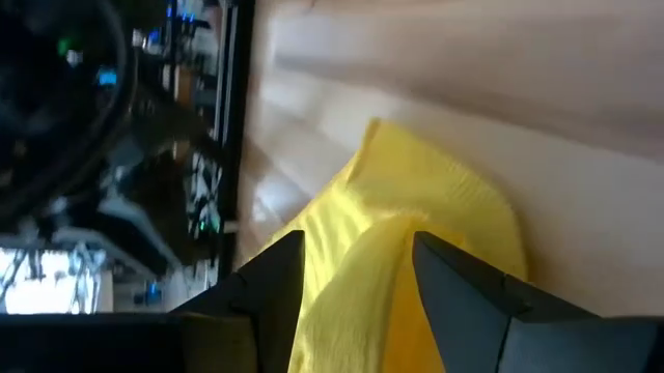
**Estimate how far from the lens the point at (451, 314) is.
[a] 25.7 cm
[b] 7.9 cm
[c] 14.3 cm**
[b]

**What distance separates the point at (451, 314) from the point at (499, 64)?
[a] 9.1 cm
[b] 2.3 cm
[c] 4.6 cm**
[a]

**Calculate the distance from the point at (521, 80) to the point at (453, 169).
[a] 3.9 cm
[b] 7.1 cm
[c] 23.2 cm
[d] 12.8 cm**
[a]

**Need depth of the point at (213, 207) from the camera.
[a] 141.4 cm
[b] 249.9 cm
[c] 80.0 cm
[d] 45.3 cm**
[d]

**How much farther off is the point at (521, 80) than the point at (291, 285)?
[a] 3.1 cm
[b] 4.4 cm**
[a]

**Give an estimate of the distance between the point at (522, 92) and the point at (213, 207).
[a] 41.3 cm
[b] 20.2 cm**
[a]

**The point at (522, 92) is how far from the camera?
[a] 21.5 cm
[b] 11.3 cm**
[b]

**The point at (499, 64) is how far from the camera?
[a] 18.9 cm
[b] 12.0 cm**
[b]

